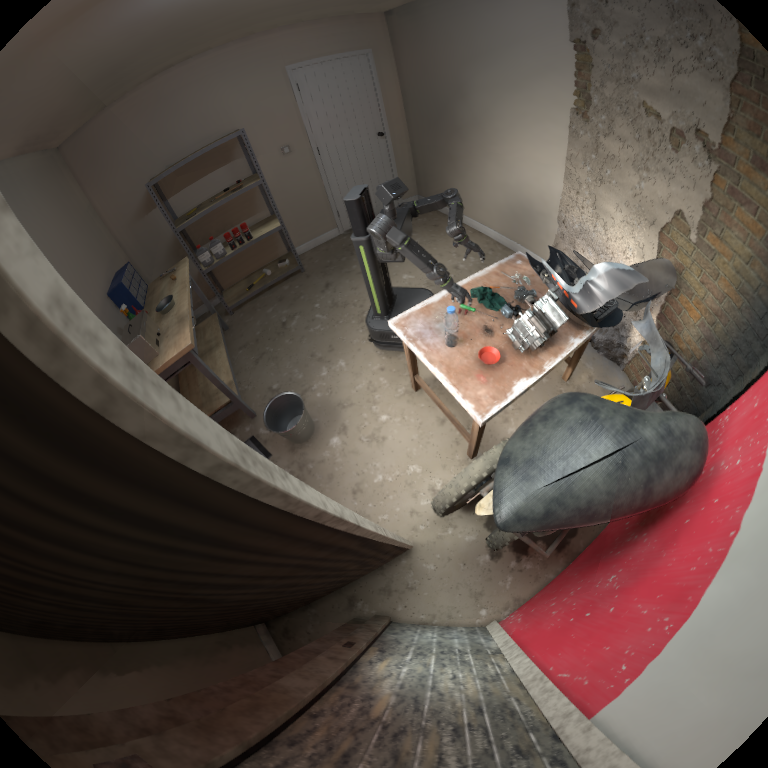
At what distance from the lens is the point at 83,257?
1281 millimetres

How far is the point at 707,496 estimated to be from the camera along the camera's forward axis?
536 mm

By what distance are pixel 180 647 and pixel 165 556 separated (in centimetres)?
111.4

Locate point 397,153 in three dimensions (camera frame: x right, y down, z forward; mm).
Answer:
(154, -2633, 2809)

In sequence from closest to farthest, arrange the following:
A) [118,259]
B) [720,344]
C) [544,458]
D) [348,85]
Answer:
[544,458], [720,344], [118,259], [348,85]

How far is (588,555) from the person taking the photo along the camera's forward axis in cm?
110.9

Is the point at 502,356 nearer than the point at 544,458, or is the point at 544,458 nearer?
the point at 544,458

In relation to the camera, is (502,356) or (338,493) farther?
(338,493)

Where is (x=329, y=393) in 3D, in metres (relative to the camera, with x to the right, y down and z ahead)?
(-0.373, 0.065, 2.072)

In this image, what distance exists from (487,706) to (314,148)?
147.55 inches

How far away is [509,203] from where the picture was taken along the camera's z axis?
2.25 m

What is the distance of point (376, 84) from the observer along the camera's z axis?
2.05 metres

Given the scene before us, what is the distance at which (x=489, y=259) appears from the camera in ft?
8.39

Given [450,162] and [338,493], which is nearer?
[338,493]

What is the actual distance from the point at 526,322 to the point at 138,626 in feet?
5.38

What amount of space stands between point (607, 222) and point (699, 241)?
0.71m

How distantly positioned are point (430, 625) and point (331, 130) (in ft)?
13.07

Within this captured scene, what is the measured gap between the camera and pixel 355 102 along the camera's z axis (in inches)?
84.55

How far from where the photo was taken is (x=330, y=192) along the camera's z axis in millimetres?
2810

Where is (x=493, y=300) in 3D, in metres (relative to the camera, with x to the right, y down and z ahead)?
(0.545, -0.416, 1.420)

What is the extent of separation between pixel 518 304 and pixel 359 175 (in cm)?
255.7

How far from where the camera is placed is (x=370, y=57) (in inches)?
69.98

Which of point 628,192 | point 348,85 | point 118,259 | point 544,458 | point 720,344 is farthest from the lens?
point 348,85
